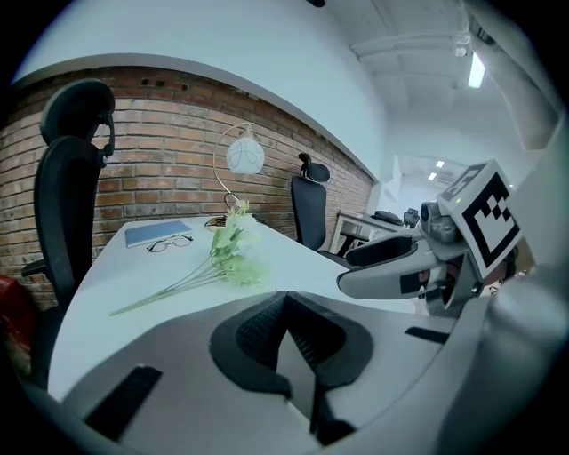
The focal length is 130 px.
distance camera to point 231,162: 39 cm.
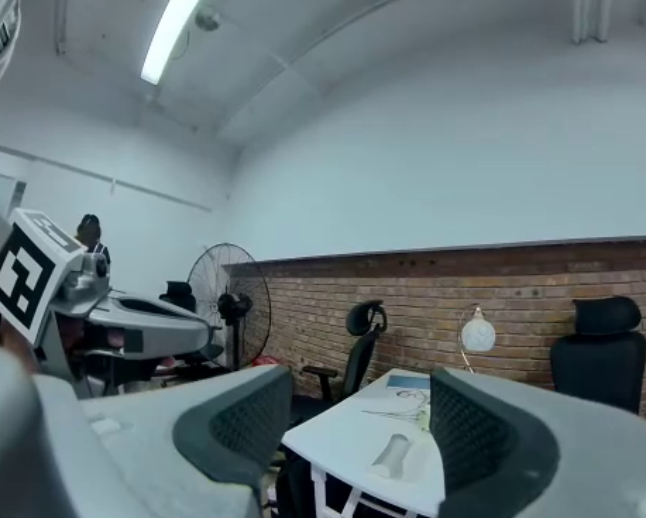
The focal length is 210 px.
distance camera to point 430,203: 99 cm.
